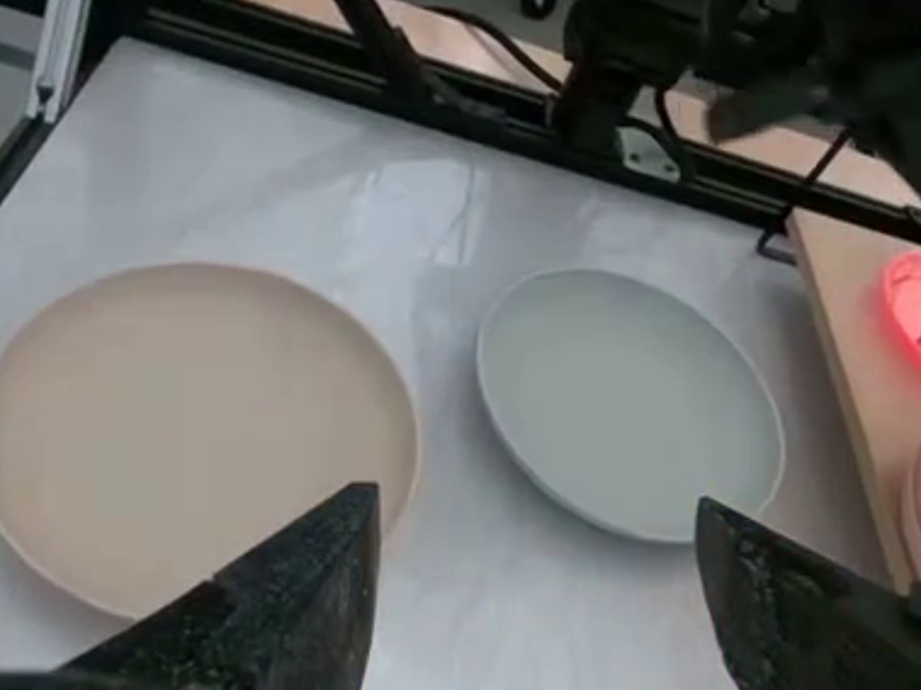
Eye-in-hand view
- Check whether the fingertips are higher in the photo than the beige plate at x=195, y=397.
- No
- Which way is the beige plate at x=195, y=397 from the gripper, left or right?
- Left
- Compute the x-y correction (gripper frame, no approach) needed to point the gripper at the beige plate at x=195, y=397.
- 136 mm left / 91 mm down
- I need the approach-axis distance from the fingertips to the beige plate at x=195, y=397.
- 265 mm
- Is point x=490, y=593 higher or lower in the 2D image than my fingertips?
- Lower
